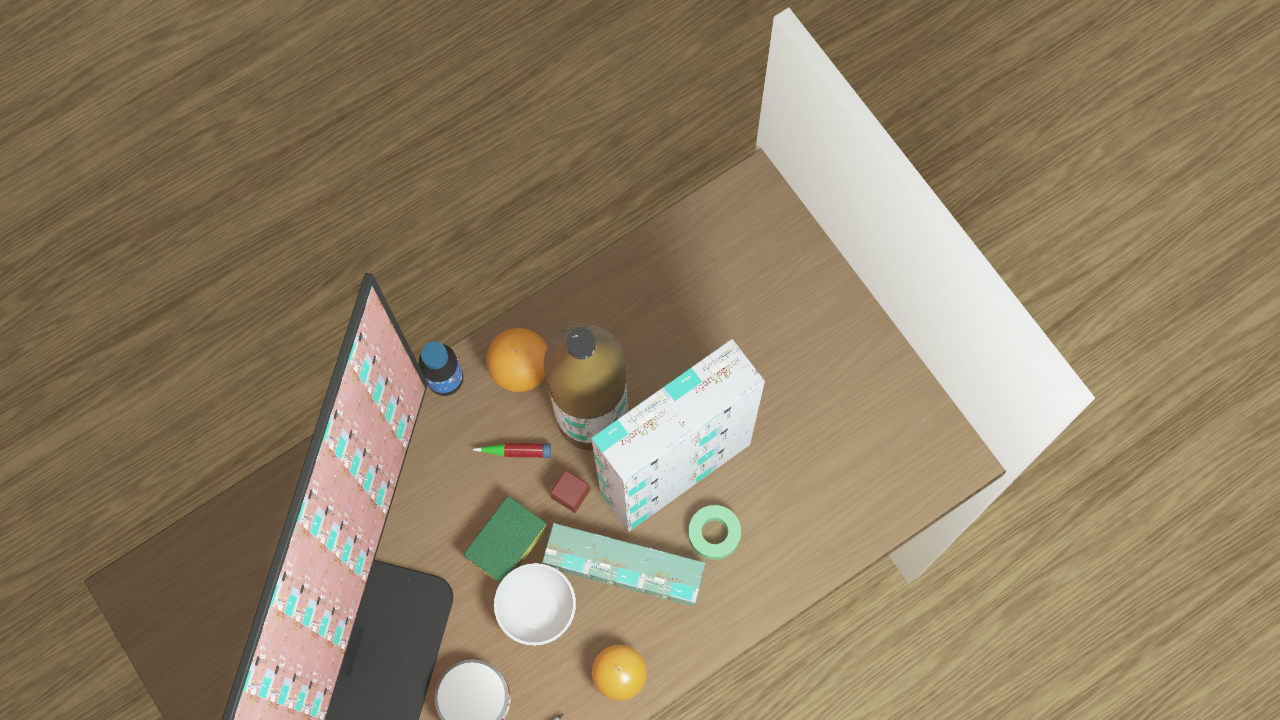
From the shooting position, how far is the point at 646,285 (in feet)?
6.758

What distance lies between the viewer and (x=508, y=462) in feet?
6.556

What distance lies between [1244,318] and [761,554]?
1372 mm

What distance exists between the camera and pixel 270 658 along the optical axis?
1.507m

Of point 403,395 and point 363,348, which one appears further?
point 403,395

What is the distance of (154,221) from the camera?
300.2 centimetres

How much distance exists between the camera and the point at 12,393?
9.558 ft

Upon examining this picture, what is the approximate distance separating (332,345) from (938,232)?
4.861 feet

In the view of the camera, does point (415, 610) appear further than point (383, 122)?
No

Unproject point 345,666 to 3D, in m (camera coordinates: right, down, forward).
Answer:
(-0.336, 0.350, 1.880)

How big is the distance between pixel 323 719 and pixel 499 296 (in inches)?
50.16

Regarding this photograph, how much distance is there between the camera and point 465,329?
2.937 m

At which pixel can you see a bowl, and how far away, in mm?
[534, 604], 1946 mm

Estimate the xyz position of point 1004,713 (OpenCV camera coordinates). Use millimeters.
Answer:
(606, 587, 2739)

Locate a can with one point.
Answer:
[472, 692]

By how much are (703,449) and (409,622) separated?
41.4cm

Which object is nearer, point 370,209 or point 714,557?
point 714,557

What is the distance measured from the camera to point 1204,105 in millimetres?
3043

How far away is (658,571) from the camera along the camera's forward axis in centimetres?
192.1
